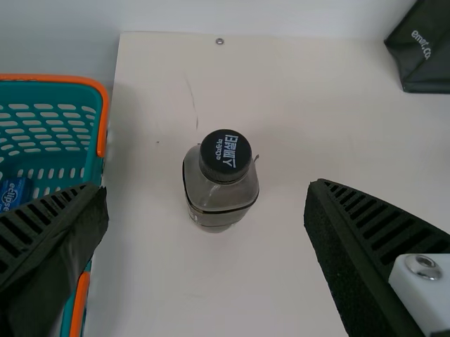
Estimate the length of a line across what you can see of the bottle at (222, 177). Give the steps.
Physical size ≈ 6.3 cm
Opposite edges: (183, 179), (257, 177)
Size in pixels = √((257 − 183)² + (179 − 177)²) = 74 px
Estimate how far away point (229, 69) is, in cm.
45.6
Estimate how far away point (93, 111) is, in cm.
39.9
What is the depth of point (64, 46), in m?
0.483
